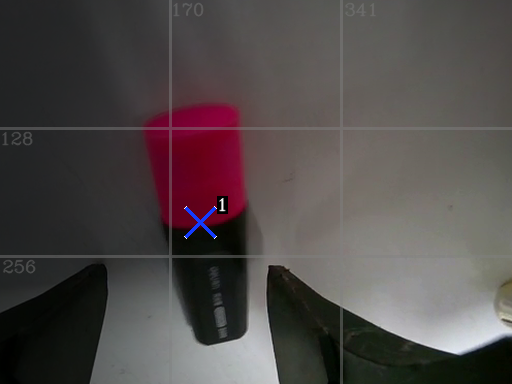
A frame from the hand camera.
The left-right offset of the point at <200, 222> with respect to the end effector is 6 millimeters right.
